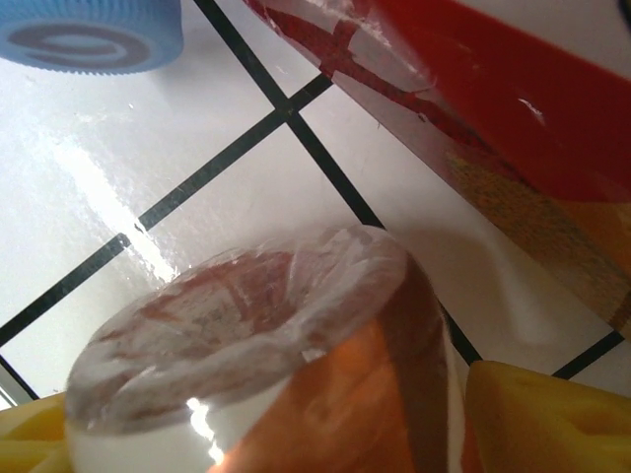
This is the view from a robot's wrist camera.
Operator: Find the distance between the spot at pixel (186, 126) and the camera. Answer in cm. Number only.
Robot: 9.5
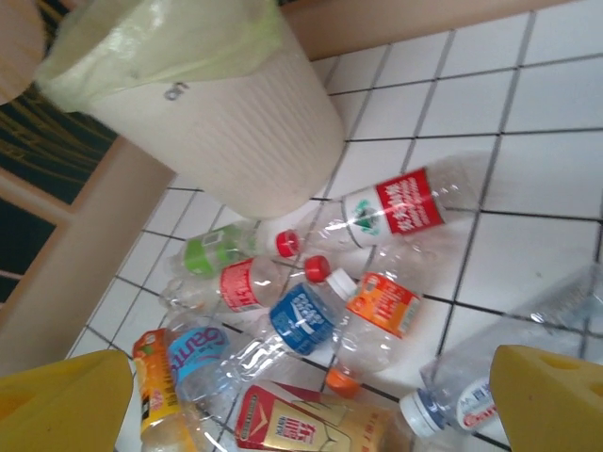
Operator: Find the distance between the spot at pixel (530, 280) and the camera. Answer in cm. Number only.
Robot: 32.1
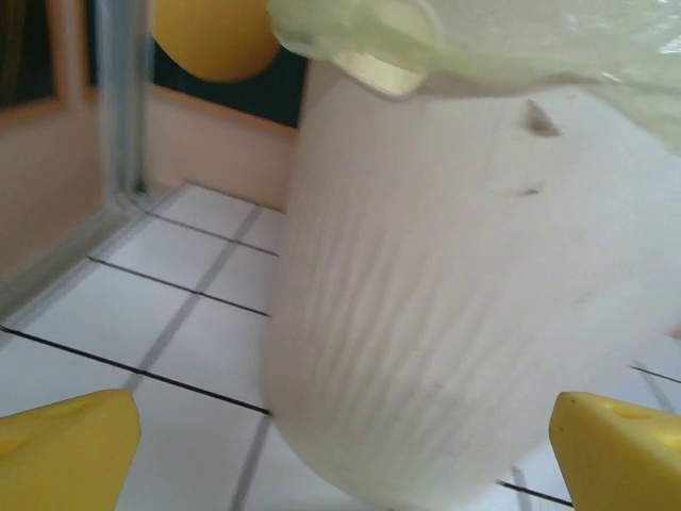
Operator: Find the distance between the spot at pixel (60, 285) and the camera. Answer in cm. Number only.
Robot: 35.7
